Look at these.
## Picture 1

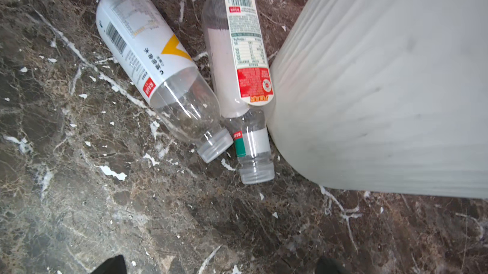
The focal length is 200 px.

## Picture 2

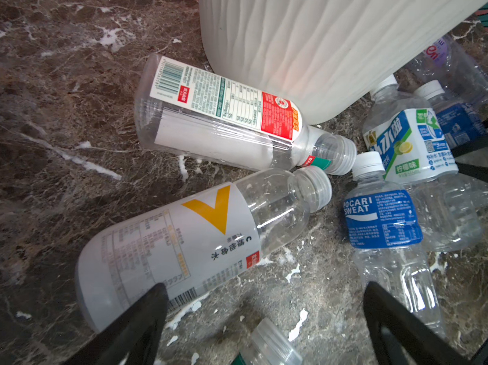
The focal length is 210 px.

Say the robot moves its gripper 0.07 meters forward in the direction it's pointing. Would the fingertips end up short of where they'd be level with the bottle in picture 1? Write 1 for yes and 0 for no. 1
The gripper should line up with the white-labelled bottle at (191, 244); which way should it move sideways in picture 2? left
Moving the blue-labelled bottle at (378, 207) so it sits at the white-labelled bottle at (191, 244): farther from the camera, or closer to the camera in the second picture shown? closer
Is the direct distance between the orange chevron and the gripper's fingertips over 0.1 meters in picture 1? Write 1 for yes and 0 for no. 1
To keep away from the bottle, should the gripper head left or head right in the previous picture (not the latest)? right
